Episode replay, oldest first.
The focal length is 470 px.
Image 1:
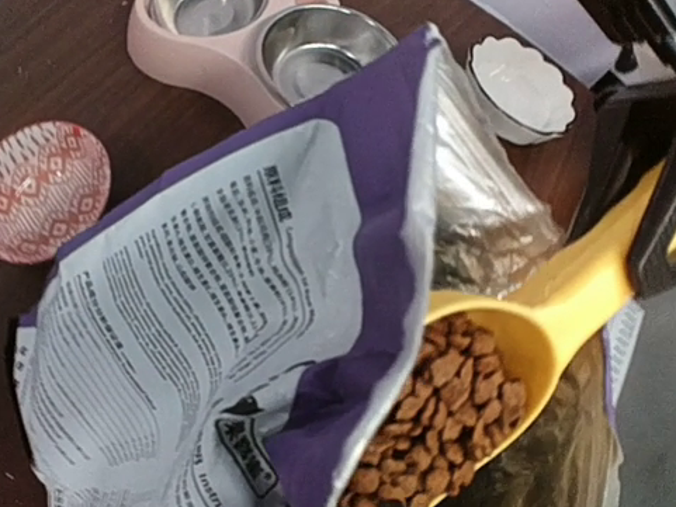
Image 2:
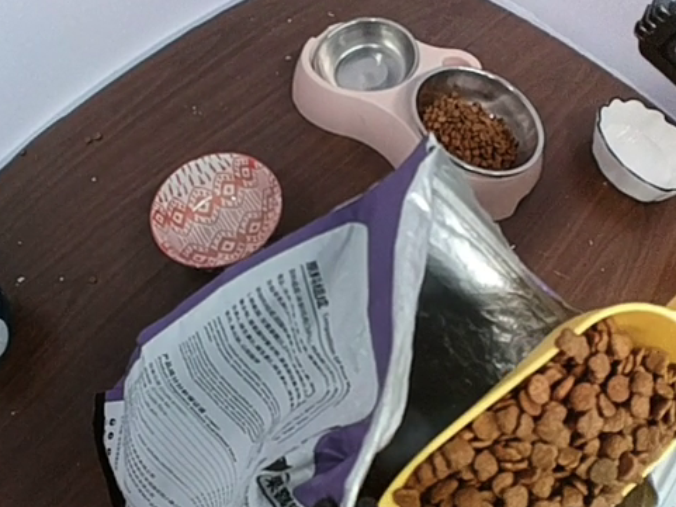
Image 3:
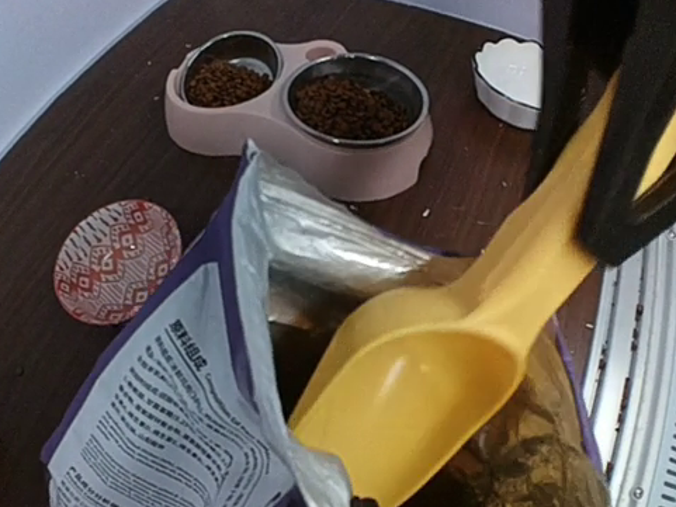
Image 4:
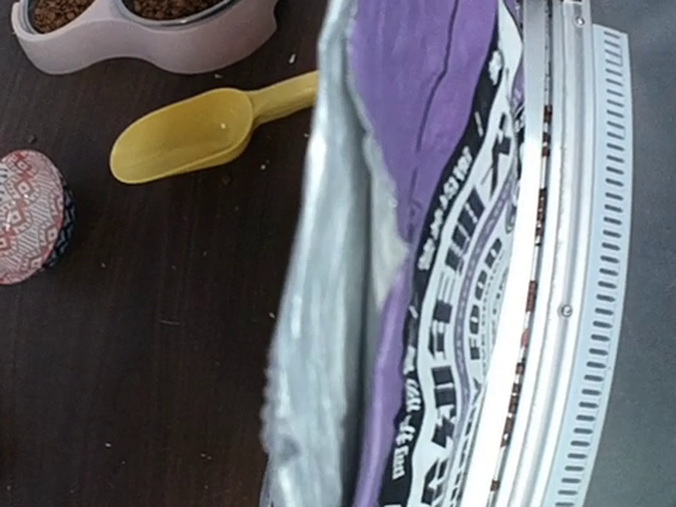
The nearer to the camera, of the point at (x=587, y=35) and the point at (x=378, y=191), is the point at (x=378, y=191).
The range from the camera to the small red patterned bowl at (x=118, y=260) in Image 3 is 0.40 meters.
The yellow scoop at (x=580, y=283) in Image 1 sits 0.13 meters from the camera.
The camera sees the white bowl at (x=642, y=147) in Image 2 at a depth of 0.47 meters.
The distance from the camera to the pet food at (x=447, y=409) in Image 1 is 0.13 meters.
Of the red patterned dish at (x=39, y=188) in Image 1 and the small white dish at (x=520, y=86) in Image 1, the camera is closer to the red patterned dish.
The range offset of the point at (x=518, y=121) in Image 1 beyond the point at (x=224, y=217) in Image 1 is 0.32 meters.
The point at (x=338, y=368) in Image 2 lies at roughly 0.14 meters from the camera.
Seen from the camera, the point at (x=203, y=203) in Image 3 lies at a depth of 0.45 meters.
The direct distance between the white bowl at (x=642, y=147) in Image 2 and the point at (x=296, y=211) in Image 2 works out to 0.40 meters.
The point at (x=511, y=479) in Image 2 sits 0.12 meters from the camera.
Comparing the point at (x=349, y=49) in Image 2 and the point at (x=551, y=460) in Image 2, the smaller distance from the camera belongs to the point at (x=551, y=460) in Image 2.
